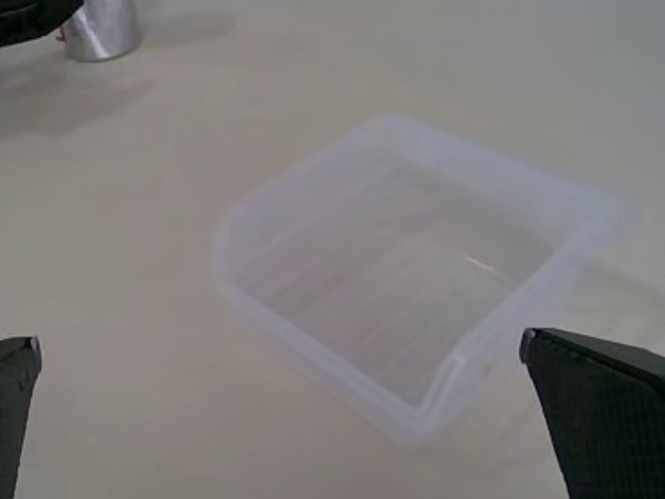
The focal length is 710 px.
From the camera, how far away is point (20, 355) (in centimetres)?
9.0

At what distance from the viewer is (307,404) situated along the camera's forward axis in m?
0.26

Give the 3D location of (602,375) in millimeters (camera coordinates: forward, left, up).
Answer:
(87, -31, -15)

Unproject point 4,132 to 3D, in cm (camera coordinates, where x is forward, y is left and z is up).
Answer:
(42.1, 20.1, 7.3)

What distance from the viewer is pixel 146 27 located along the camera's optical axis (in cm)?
52.8

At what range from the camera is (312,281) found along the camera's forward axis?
301 millimetres

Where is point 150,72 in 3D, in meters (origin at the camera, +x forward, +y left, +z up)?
(0.475, 0.122, 0.118)

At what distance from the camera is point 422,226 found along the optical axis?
32.9 cm

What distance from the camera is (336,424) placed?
0.821ft

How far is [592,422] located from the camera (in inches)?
3.49

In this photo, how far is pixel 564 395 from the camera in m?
0.10

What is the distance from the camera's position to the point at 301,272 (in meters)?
0.30
